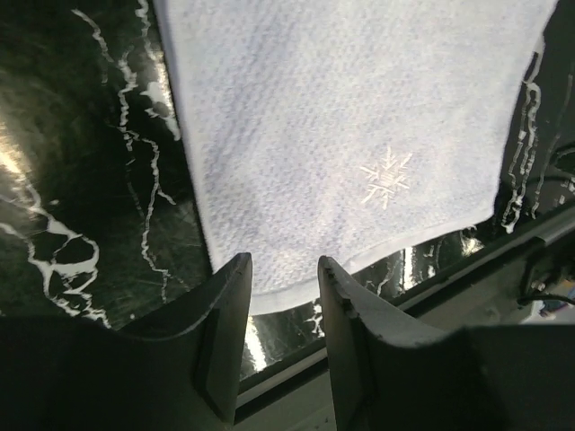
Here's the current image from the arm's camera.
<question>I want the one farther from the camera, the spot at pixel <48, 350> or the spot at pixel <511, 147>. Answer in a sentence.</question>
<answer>Of the spot at pixel <48, 350> and the spot at pixel <511, 147>, the more distant from the viewpoint is the spot at pixel <511, 147>.</answer>
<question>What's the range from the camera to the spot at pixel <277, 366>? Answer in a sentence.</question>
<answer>The scene depth at the spot at pixel <277, 366> is 25.9 cm.</answer>
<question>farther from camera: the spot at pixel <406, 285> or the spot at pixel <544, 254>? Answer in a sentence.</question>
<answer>Of the spot at pixel <406, 285> and the spot at pixel <544, 254>, the one farther from the camera is the spot at pixel <544, 254>.</answer>
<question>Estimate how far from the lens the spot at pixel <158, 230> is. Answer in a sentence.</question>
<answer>In this image, the depth of the spot at pixel <158, 230> is roughly 17.4 cm.</answer>
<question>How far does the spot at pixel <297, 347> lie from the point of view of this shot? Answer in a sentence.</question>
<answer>From where the picture was taken, the spot at pixel <297, 347> is about 26.0 cm away.</answer>
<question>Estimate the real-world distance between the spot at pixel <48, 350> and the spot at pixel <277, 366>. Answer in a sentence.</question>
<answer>The estimated distance from the spot at pixel <277, 366> to the spot at pixel <48, 350> is 24.8 cm.</answer>
